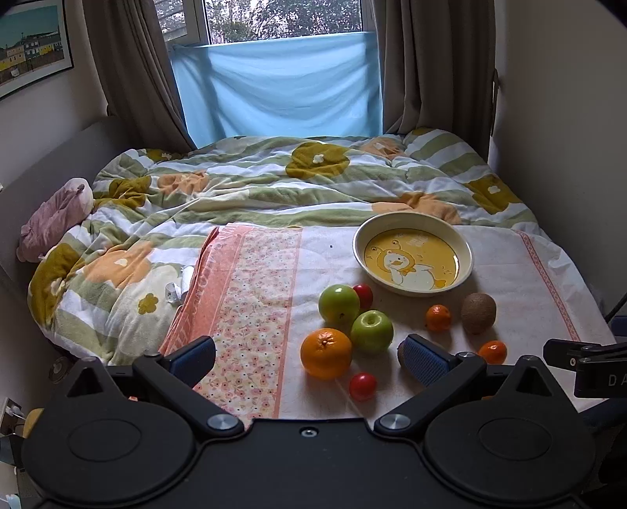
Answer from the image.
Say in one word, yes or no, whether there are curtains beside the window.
Yes
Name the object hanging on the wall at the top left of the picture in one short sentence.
It is a framed picture.
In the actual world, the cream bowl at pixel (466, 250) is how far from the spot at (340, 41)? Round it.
approx. 143 centimetres
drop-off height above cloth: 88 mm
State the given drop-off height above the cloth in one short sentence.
The drop-off height above the cloth is 88 mm.
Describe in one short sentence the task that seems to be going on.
A gripper seems to be about to pick up or sort the fruit laid out on a cloth, perhaps into the bowl.
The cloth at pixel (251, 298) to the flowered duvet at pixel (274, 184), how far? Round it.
approx. 73 centimetres
